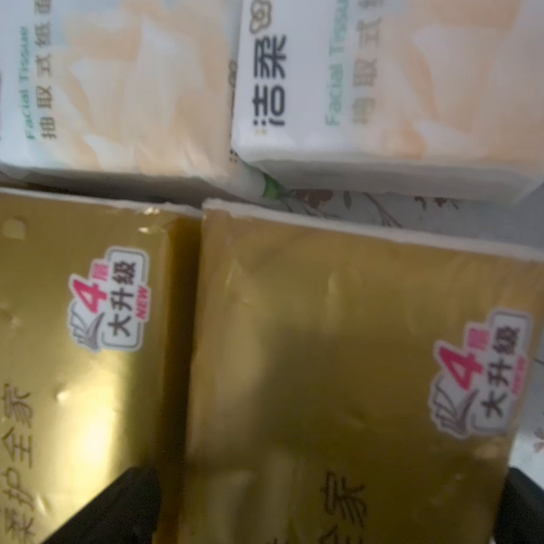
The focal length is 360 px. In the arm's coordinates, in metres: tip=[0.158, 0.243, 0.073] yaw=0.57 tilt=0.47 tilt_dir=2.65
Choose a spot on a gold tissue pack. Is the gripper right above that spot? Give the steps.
Gold tissue pack: pixel (300, 480)
Going straight down, the gripper lands at: (324, 490)
Gap right in the image ≈ -0.003 m
Gap up in the image ≈ 0.010 m
Image right, in the arm's axes = (cos(yaw), sin(yaw)) = (cos(0.57), sin(0.57)) = (0.842, 0.540)
Image up, in the arm's axes = (-sin(yaw), cos(yaw)) = (-0.540, 0.842)
Move = gap right · image right + gap up · image up = -0.003 · (0.842, 0.540) + 0.010 · (-0.540, 0.842) = (-0.008, 0.007) m
New position = tip + move = (0.158, 0.243) + (-0.008, 0.007) = (0.150, 0.250) m
Distance to move = √((-0.008)² + 0.007²) = 0.011 m
Lined up (within 0.02 m)? 0.011 < 0.02, so yes
